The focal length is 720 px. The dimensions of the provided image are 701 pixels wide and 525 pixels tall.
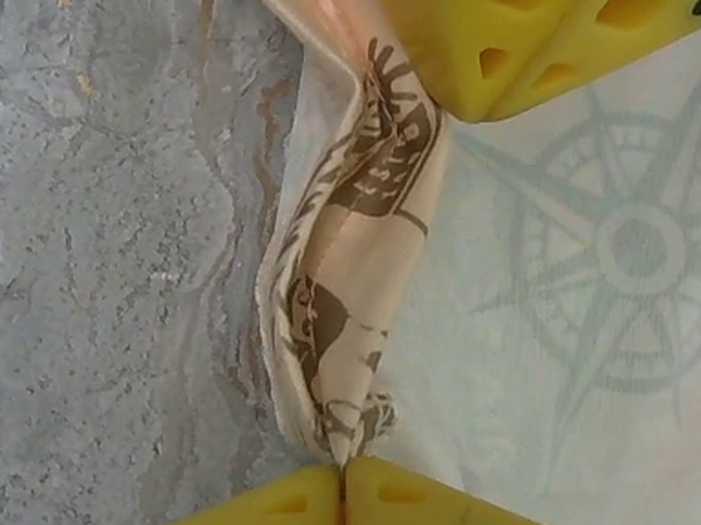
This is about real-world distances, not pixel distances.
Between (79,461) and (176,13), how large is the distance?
10.1 cm

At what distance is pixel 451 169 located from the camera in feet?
0.574

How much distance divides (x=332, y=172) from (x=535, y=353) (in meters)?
0.088

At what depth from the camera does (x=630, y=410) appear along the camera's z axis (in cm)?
18.8

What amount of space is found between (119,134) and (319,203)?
63mm

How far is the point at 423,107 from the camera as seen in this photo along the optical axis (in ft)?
0.384

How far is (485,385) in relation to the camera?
0.177 meters

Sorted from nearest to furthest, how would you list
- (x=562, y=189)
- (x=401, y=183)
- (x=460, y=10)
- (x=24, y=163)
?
(x=460, y=10)
(x=401, y=183)
(x=24, y=163)
(x=562, y=189)

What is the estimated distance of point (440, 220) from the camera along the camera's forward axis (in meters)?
0.174

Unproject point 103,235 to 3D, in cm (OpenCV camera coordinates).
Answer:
(-5.4, -0.6, 15.4)

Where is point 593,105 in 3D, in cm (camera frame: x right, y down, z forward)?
(6.3, -4.1, 18.5)

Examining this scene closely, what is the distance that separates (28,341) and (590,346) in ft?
0.440

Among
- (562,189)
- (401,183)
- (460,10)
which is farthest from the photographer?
(562,189)

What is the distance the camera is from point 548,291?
0.182 metres

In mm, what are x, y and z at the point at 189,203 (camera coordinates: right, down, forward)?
(-36, -13, 159)

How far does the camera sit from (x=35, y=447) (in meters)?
0.151

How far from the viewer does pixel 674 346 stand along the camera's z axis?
0.628ft

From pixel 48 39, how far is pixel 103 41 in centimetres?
1.1

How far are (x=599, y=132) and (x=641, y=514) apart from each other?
10.0cm

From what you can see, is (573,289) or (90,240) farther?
(573,289)

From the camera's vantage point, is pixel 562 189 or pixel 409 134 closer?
pixel 409 134

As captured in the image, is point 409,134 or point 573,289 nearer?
point 409,134

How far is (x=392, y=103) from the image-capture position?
12.1 cm
